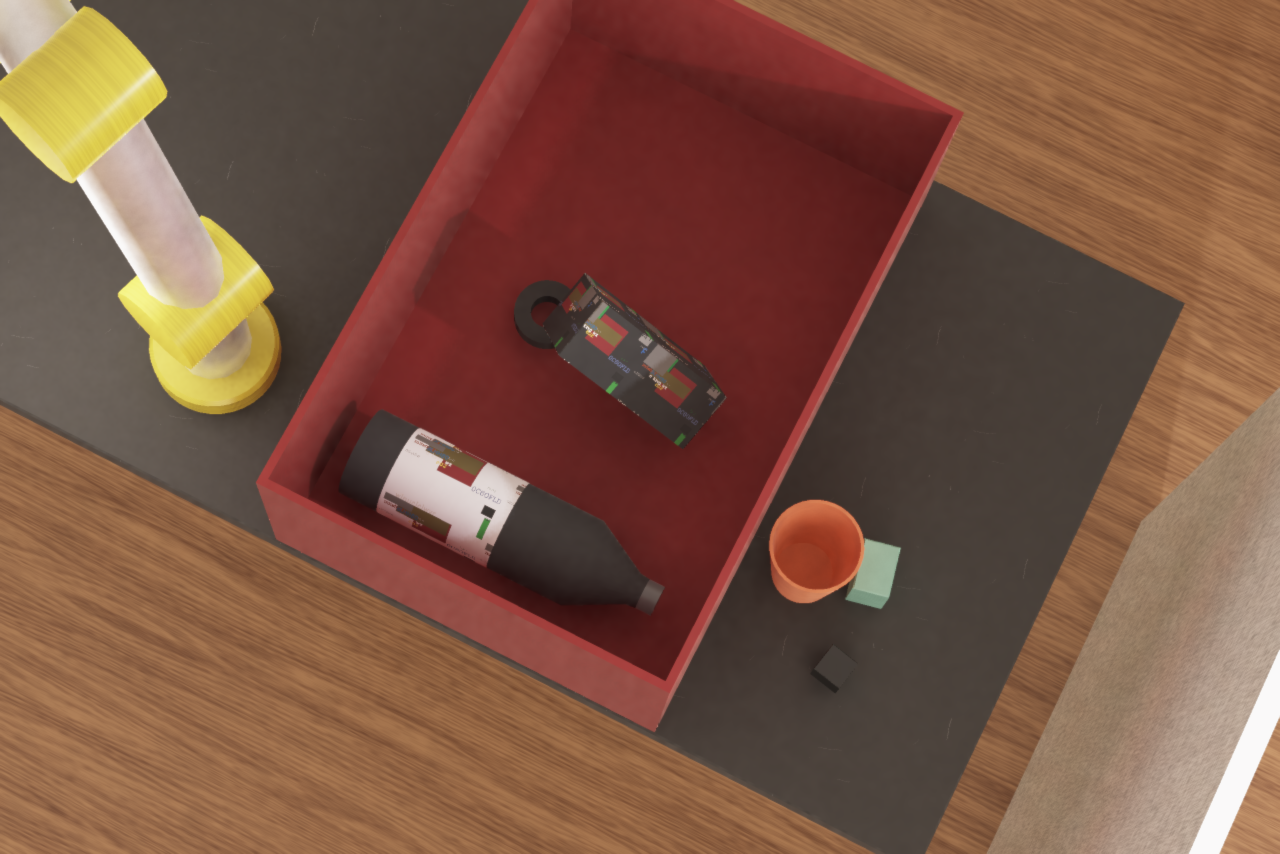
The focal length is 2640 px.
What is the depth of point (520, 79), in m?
2.513
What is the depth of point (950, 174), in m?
3.393
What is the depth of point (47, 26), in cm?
205.1
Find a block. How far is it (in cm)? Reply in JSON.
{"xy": [874, 574], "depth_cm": 245.6}
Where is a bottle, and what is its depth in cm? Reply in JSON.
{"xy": [492, 517], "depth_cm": 241.5}
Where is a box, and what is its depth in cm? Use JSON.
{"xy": [633, 361], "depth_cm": 241.5}
